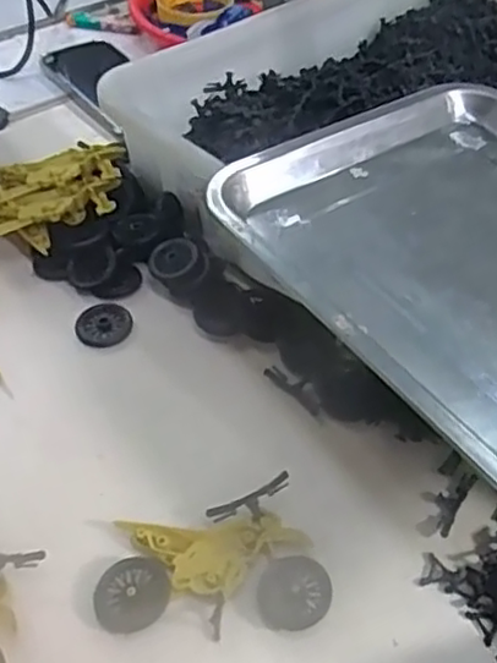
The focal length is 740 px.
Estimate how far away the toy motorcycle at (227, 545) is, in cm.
39.9
